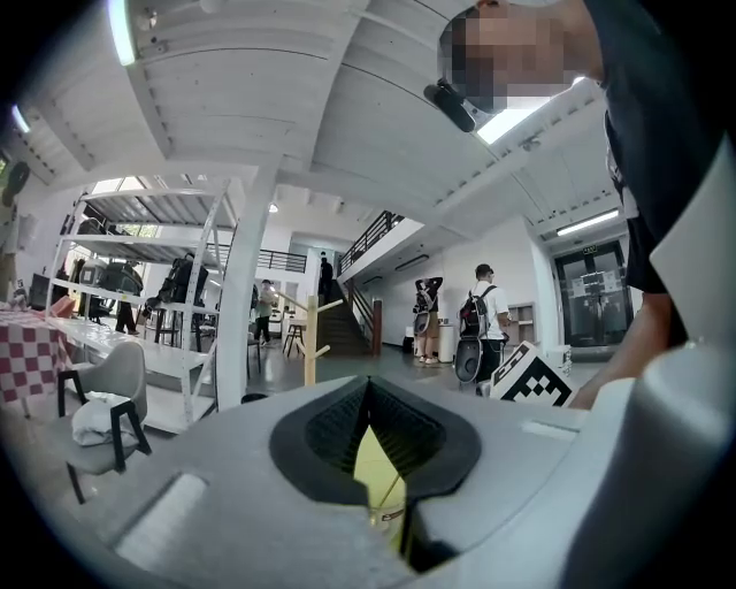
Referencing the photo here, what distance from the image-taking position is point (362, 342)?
4511 mm

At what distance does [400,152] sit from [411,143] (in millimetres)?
181

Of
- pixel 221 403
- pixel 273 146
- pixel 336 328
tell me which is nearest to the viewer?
pixel 221 403

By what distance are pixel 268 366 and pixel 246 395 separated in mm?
1150

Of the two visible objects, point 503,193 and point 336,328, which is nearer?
point 503,193

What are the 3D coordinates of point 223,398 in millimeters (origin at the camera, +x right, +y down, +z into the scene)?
(-1308, 966, 1149)

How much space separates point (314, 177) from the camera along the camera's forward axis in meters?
1.934

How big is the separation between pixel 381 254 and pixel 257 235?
334.7 centimetres

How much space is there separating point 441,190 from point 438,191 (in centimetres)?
4.5

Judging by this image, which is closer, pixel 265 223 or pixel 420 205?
pixel 265 223

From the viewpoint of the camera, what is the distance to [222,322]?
127.3 cm

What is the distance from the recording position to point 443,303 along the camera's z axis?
4004 millimetres

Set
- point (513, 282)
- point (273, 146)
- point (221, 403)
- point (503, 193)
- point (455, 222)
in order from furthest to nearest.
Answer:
point (455, 222) > point (513, 282) > point (503, 193) > point (273, 146) > point (221, 403)

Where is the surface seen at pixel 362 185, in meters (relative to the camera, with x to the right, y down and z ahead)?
(-0.080, -1.504, 2.229)

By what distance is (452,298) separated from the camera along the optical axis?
3.810 meters

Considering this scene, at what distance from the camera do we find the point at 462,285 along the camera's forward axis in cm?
361.4

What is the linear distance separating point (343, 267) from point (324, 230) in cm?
209.9

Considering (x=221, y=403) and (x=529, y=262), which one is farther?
(x=529, y=262)

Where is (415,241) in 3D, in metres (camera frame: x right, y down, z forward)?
(1.068, -1.156, 3.767)

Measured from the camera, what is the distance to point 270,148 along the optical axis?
1644 mm

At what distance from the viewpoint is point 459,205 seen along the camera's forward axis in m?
2.461

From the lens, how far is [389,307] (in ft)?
19.103

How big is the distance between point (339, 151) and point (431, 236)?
8.903 feet
